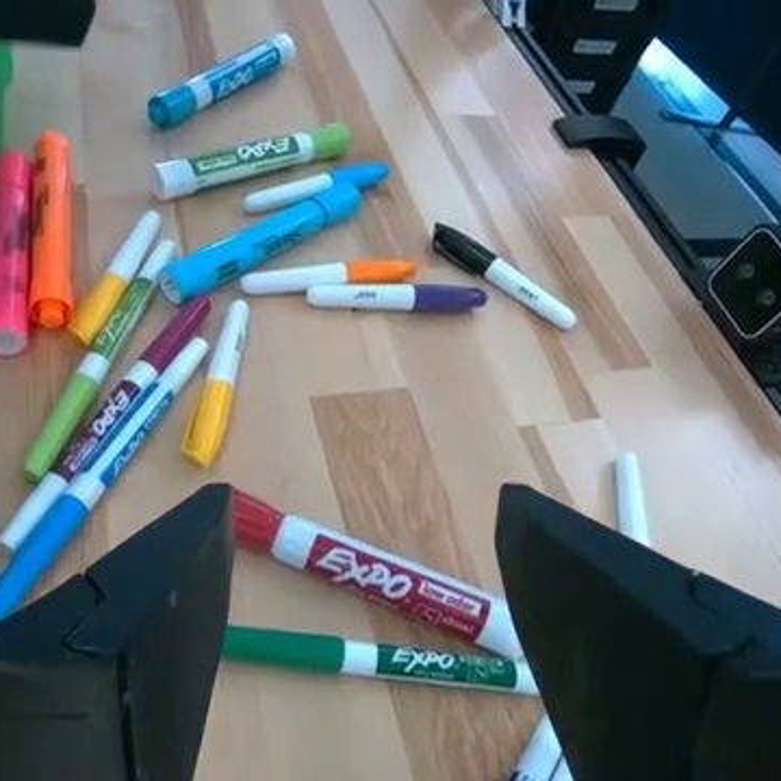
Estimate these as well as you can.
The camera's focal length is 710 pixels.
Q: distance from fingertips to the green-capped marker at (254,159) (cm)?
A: 30.5
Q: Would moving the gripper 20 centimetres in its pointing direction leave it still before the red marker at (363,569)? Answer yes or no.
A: no
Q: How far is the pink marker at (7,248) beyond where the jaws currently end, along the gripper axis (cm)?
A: 21.2
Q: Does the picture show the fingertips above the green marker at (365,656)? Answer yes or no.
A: yes
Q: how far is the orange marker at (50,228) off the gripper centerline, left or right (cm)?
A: 12.7 to the left
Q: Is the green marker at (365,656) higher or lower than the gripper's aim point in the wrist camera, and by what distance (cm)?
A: 10.4 down
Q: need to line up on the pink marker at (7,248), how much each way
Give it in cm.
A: 14.1 to the left, then 1.2 up
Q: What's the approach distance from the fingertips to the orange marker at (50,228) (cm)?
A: 22.9
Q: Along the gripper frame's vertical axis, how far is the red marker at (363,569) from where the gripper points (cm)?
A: 8.4 down
